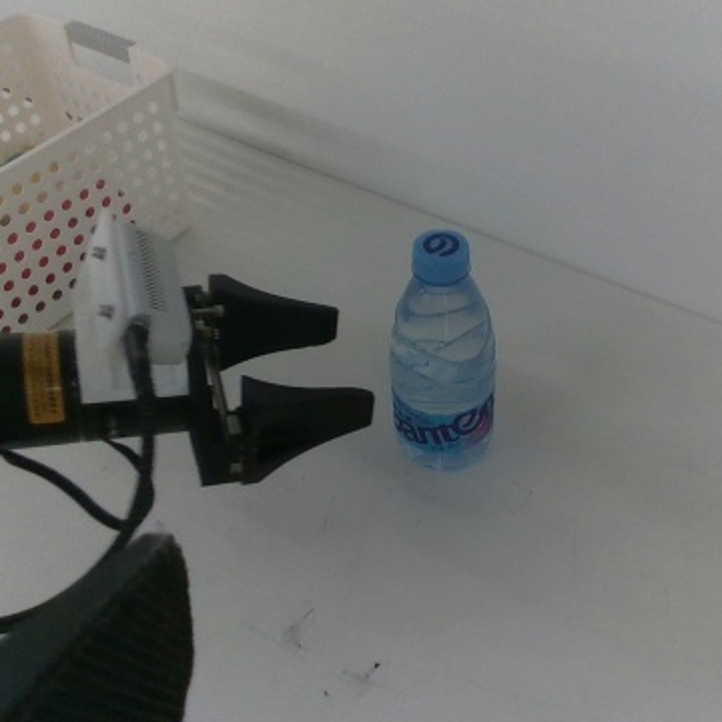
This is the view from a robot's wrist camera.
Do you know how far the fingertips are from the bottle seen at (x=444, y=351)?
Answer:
39.5 cm
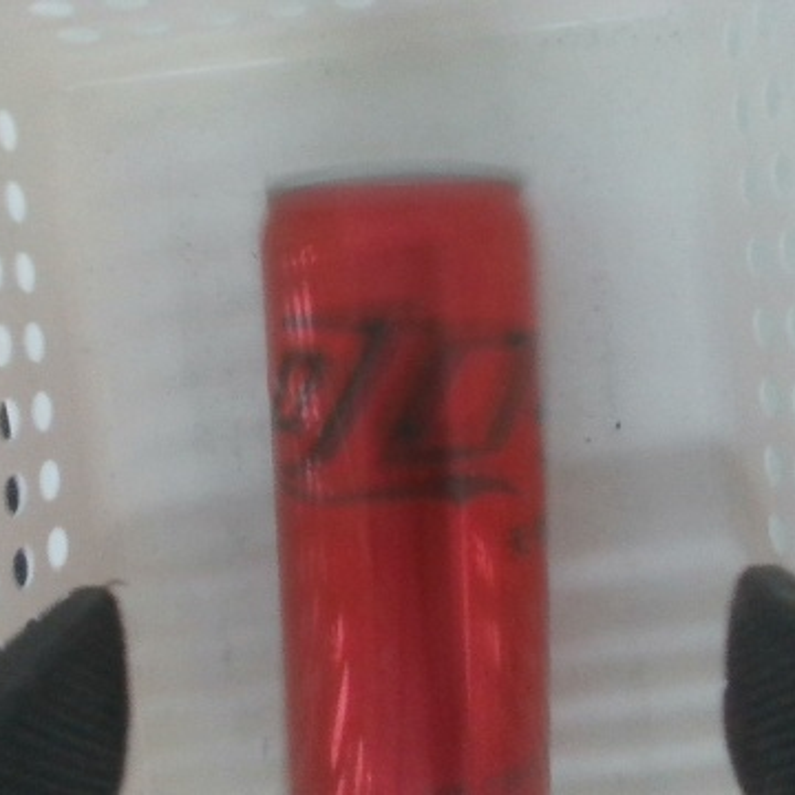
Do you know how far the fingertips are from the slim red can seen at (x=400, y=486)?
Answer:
6.5 cm
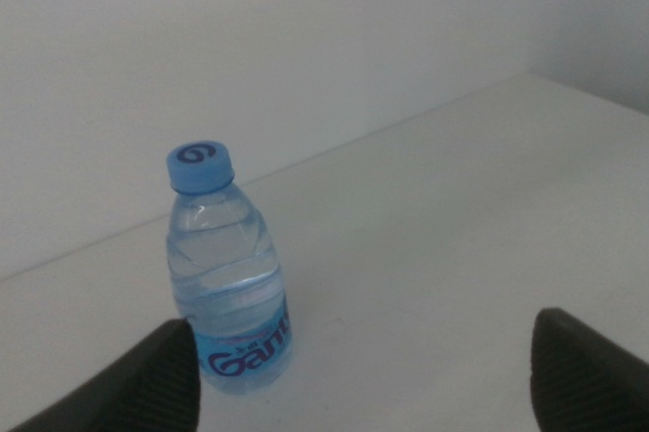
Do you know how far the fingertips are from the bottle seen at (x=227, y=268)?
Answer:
18.1 cm
